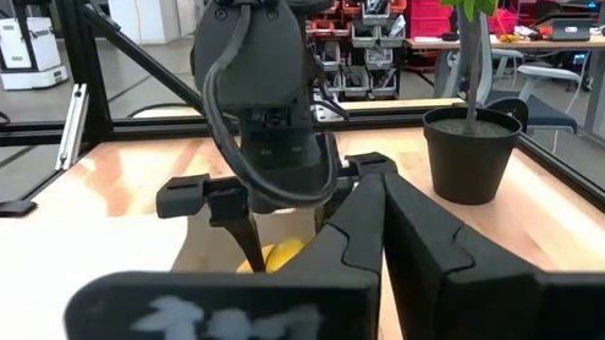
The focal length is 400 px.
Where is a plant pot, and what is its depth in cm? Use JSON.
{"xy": [468, 158], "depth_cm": 46.1}
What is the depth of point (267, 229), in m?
0.380
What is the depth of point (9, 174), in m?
2.454
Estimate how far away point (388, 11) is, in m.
2.364
